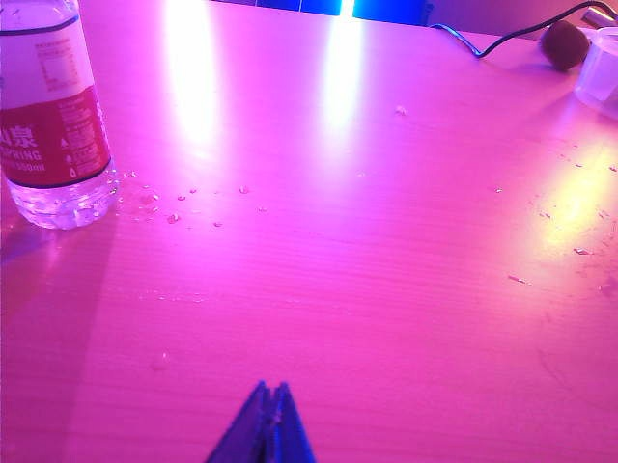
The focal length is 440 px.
* **which nearer the surface at (204,262) vs the pale container seen at (600,68):** the surface at (204,262)
* **the surface at (428,395) z-depth:** 22.5 centimetres
* **the surface at (204,262) / the pale container seen at (600,68) distance:** 53.9 centimetres
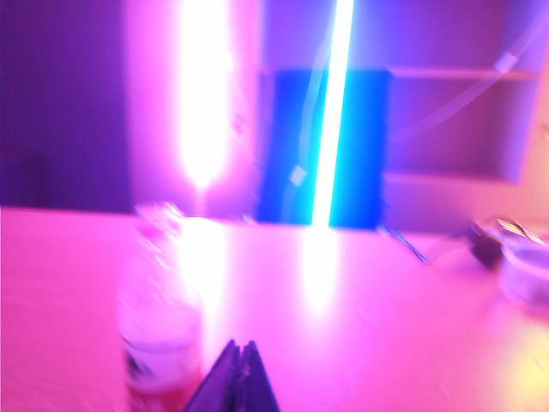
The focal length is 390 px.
* **which nearer the bottle seen at (159,308) vs the surface at (331,266):** the bottle seen at (159,308)
* **the surface at (499,305) z-depth:** 62.2 centimetres
* **the bottle seen at (159,308) / the surface at (331,266) distance:** 49.5 centimetres
